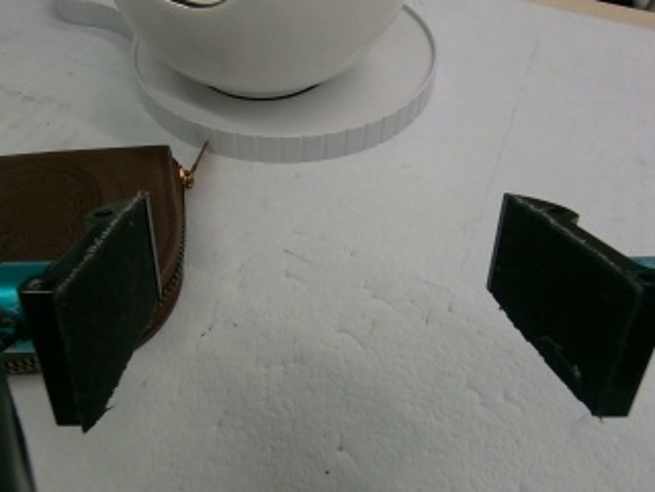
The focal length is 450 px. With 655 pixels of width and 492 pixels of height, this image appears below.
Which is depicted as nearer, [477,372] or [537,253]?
[537,253]

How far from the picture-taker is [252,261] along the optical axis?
17.1cm

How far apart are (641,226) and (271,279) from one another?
0.16 meters

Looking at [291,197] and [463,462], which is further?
[291,197]

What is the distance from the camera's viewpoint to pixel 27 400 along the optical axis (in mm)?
130

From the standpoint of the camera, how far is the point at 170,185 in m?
0.16

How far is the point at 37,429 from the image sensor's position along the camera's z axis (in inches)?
5.07

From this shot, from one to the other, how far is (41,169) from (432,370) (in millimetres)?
156

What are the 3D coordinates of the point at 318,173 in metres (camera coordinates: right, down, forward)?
(-0.005, -0.033, 0.203)

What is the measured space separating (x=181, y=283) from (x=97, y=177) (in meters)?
0.05

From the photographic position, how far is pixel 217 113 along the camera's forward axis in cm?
20.5

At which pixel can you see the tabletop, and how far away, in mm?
(346, 411), 140 mm

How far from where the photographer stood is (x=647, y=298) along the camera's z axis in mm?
72

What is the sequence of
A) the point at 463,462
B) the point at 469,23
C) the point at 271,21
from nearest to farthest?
the point at 463,462, the point at 271,21, the point at 469,23

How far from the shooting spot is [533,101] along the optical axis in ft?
0.80

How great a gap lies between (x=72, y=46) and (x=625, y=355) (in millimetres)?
304

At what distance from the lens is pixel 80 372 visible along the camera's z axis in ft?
0.23

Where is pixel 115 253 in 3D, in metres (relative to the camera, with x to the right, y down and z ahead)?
(-0.041, 0.001, 0.083)
